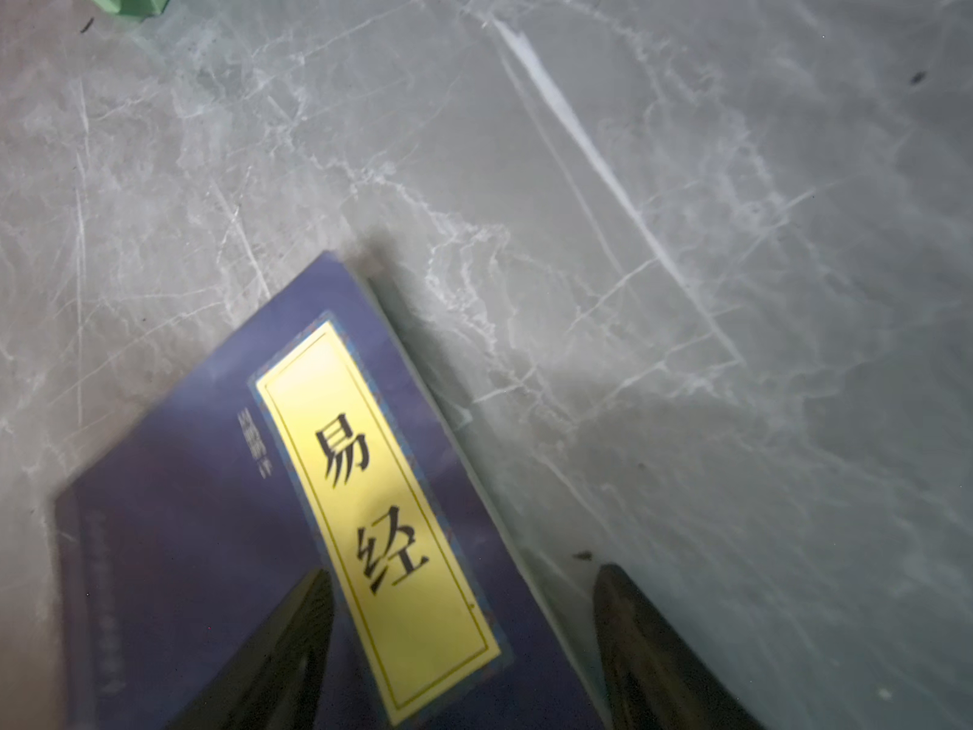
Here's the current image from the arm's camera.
| in-plane offset from the tool axis to the yellow label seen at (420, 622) | Left by 9 mm and down by 11 mm |
| the blue book position wrt fingertips | Left by 48 mm, up by 5 mm and forward by 34 mm |
